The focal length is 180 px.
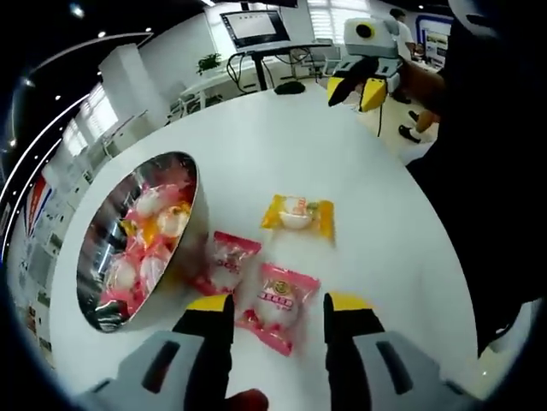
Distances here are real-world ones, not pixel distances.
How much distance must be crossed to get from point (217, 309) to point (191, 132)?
0.500 m

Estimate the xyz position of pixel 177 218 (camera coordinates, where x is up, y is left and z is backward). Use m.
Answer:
(-0.010, 0.103, -0.161)

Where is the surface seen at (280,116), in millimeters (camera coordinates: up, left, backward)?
(207, -3, -371)

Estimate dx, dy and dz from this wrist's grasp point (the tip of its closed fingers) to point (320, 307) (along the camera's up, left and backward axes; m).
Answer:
(-0.033, -0.038, -0.010)

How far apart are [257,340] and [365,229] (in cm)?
14.8

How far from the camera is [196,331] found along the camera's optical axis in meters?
0.062

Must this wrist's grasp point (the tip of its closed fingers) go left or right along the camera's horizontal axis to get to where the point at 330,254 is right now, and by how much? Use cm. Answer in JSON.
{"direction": "right", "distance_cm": 5.1}

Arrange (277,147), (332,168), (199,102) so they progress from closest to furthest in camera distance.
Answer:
1. (332,168)
2. (277,147)
3. (199,102)

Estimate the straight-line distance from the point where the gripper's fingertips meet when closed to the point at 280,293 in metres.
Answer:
0.017

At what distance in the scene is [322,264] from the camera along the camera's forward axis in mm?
159

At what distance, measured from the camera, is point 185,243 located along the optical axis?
0.099 meters

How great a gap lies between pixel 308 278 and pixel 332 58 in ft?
8.513

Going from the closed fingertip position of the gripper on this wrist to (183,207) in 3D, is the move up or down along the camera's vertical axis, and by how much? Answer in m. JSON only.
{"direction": "up", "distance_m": 0.052}

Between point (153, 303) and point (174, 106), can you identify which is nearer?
point (153, 303)

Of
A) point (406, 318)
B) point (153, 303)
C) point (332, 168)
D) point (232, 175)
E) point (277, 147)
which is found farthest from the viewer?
point (277, 147)

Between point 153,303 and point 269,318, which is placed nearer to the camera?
point 153,303

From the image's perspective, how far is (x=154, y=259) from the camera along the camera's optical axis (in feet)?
0.397

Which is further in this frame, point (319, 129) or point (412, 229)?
point (319, 129)

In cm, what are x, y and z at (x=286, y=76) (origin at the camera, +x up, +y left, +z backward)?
(315.6, -17.6, -347.7)

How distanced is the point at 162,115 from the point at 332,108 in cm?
423.8

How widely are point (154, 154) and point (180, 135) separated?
100mm

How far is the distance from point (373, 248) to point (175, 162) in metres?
0.226

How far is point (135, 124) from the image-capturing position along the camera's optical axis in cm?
208.9

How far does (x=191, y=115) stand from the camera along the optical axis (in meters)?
0.578

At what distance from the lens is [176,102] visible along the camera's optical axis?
2.356 m

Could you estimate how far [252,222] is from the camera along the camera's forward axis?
204mm

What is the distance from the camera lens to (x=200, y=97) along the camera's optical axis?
5.477 ft
